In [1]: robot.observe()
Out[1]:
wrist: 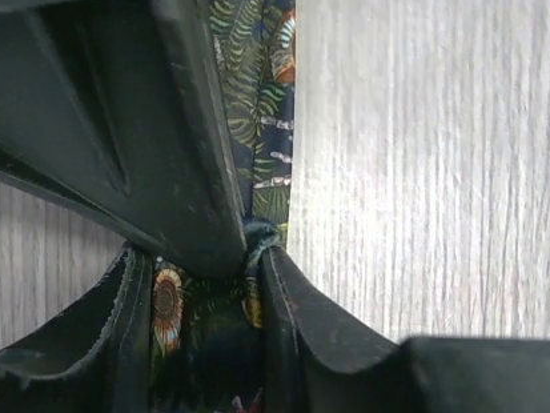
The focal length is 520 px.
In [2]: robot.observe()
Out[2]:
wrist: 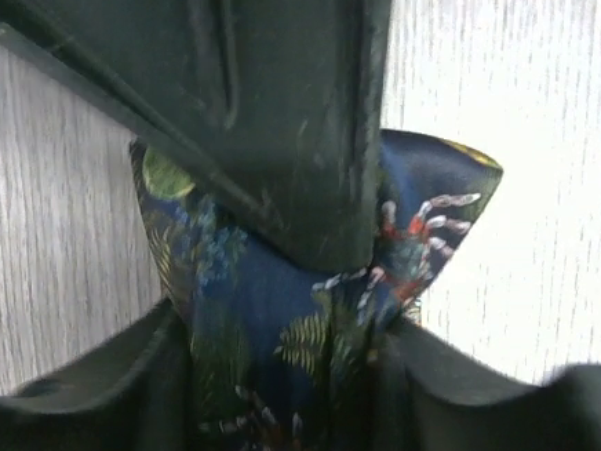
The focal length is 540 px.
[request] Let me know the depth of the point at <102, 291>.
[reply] Along the camera's viewing axis, the point at <102, 291> is 6.2 in out.
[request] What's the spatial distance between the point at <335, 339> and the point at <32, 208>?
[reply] The direct distance between the point at <335, 339> and the point at <32, 208> works out to 4.1 in.
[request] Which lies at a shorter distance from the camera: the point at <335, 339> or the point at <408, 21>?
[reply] Of the point at <335, 339> and the point at <408, 21>, the camera is closer to the point at <335, 339>.
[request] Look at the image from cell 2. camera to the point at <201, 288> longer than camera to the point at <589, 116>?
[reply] Nope.
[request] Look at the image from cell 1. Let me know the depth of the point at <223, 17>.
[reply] The distance between the lens and the point at <223, 17> is 5.5 in.
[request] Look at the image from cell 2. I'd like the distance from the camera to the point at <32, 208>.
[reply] The picture puts the point at <32, 208> at a depth of 6.0 in.
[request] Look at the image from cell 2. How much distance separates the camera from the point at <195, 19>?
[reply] The point at <195, 19> sits 2.9 in from the camera.
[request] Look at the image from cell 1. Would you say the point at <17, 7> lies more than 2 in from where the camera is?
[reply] Yep.
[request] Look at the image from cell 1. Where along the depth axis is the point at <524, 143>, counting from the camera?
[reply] Along the camera's viewing axis, the point at <524, 143> is 6.5 in out.
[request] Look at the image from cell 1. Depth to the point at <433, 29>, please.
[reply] The depth at the point at <433, 29> is 6.3 in.
